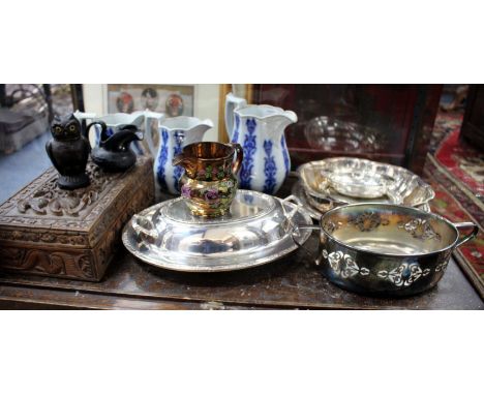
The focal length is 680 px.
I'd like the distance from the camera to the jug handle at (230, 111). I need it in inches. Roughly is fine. 51 in
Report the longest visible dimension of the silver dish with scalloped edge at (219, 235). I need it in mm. 291 mm
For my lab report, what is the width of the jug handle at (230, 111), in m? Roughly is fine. 0.04 m
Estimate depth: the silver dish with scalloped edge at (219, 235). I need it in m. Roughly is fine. 1.04 m
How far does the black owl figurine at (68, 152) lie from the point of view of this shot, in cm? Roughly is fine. 107 cm
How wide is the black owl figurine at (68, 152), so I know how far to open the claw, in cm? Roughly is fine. 7 cm
